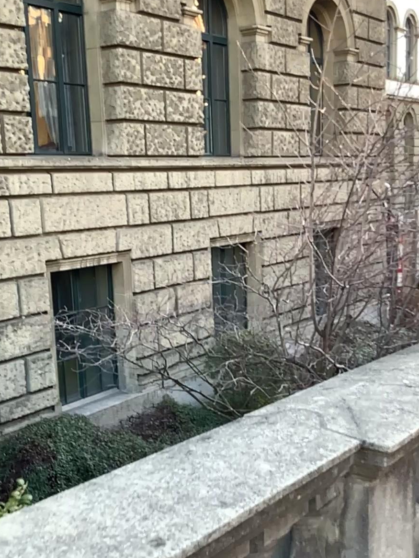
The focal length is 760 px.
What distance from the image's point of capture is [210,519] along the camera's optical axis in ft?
4.35

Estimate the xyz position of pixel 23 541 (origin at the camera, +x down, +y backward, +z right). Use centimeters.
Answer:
(42, -122, -30)

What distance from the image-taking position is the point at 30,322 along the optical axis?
14.0 feet

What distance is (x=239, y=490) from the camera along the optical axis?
57.4 inches

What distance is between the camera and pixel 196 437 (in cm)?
176

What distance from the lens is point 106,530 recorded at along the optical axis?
126cm

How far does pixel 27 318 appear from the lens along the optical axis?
14.0 ft

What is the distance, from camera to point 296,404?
2.04m

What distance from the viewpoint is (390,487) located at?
203 cm

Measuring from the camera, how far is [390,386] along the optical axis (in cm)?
222
